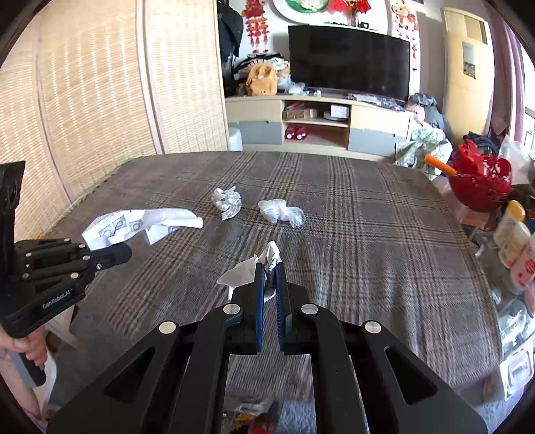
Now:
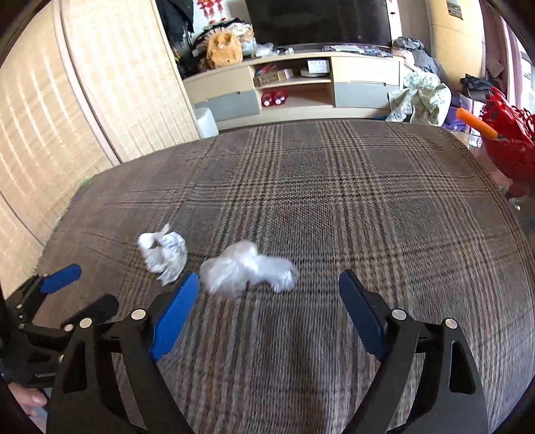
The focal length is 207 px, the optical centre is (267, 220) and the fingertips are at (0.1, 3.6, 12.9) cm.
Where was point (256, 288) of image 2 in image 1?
[281, 225]
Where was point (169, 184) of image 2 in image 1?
[222, 173]
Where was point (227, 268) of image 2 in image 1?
[270, 207]
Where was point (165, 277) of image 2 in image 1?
[226, 214]
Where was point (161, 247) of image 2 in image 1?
[228, 197]
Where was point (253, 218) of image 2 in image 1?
[281, 197]
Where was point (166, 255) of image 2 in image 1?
[231, 201]
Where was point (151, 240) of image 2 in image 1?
[222, 192]
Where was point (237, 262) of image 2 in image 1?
[277, 204]
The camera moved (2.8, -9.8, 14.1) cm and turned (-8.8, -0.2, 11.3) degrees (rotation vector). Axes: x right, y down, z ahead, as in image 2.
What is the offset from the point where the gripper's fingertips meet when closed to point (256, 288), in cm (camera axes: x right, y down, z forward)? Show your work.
In image 1: (281, 225)
Lens distortion: small
Without the rotation = (281, 225) rotated by (8.8, 0.2, -11.3) degrees = (279, 190)
Parallax in y = 190 − 288 = -98 px
Pixels from centre = 190 − 220 = -30 px
Depth = (focal length × move down − pixels from centre × move ahead) ÷ parallax = (207 × (-9.8) − (-30) × 14.1) ÷ (-98) = (-2028.6 − (-423)) ÷ (-98) = -1605.6 ÷ (-98) = 16.4 cm
Right of the camera ≈ -0.9 cm
Down from the camera ≈ 5.7 cm
From the fingertips = (right, down, depth) − fingertips = (-0.9, 5.7, 16.4) − (0.1, 3.6, 12.9) = (-1.0, 2.1, 3.5) cm
Is that point where the fingertips would close? no
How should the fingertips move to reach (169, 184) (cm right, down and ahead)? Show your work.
In image 1: (222, 173)
Lens distortion: too large to triangulate
Depth by eye ≈ 29.8 cm
Right of the camera ≈ -15.5 cm
Down from the camera ≈ -5.6 cm
From the fingertips = (right, down, depth) − fingertips = (-15.5, -5.6, 29.8) − (0.1, 3.6, 12.9) = (-15.6, -9.2, 16.9) cm
Is that point where the fingertips would close? no
